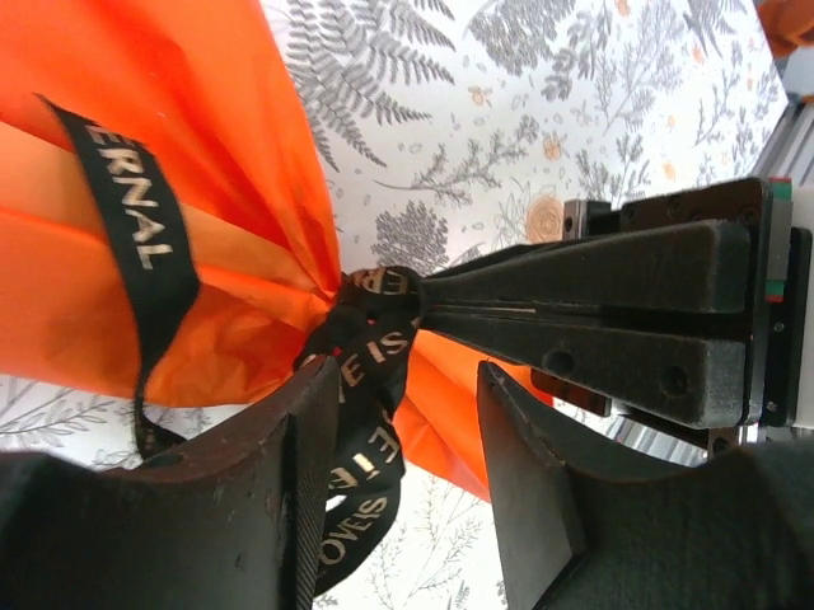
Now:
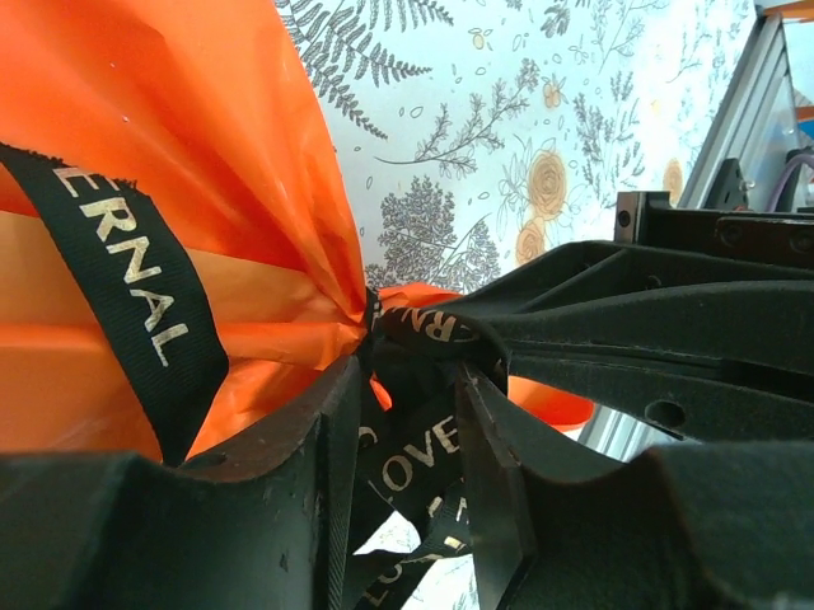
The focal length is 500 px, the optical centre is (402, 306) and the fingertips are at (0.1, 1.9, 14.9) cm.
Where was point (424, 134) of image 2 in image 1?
[421, 166]
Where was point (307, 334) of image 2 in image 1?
[279, 292]
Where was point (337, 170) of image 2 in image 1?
[319, 169]
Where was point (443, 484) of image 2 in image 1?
[362, 408]
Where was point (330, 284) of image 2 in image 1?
[305, 258]
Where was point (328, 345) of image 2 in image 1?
[300, 308]
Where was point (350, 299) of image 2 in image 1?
[325, 277]
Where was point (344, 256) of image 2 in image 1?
[321, 238]
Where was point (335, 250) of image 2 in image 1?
[314, 233]
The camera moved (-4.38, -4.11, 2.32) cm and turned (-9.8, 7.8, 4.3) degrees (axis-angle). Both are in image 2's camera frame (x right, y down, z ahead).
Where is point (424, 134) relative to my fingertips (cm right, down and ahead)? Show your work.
Same point in image 1: (421, 166)
Lens distortion: small
With the camera's turn undone = (421, 166) rotated by (9.8, -7.8, -4.3) degrees = (337, 68)
Shift in x = 337 - 424 = -87 px
Pixels from centre = 337 - 402 = -65 px
Depth = (focal length · move right - pixels from centre · move ahead) / shift = (500 · (-4.38) - (-65) · 2.32) / (-87) = (-2190 - (-150.8)) / (-87) = -2039.2 / (-87) = 23.4 cm
Right of the camera = (x - centre x) · depth / focal length = (424 - 402) · 23.4 / 500 = 1.0 cm
Down from the camera = (y - centre y) · depth / focal length = (134 - 306) · 23.4 / 500 = -8.0 cm
Offset = (right, down, depth) - fingertips = (1.0, -8.0, 23.4) - (0.1, 1.9, 14.9) = (0.9, -9.9, 8.5) cm
Between the fingers? no
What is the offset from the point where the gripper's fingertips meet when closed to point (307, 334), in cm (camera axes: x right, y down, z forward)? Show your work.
Same point in image 1: (279, 292)
Lens distortion: small
With the camera's turn undone = (279, 292) rotated by (9.8, -7.8, -4.3) degrees = (197, 215)
Shift in y = 215 - 334 = -119 px
Pixels from centre = 215 - 306 = -91 px
Depth = (focal length · move down - pixels from centre · move ahead) / shift = (500 · (-4.11) - (-91) · 2.32) / (-119) = (-2055 - (-211.12)) / (-119) = -1843.88 / (-119) = 15.5 cm
Right of the camera = (x - centre x) · depth / focal length = (307 - 402) · 15.5 / 500 = -2.9 cm
Down from the camera = (y - centre y) · depth / focal length = (334 - 306) · 15.5 / 500 = 0.9 cm
Offset = (right, down, depth) - fingertips = (-2.9, 0.9, 15.5) - (0.1, 1.9, 14.9) = (-3.0, -1.0, 0.6) cm
Between the fingers? maybe
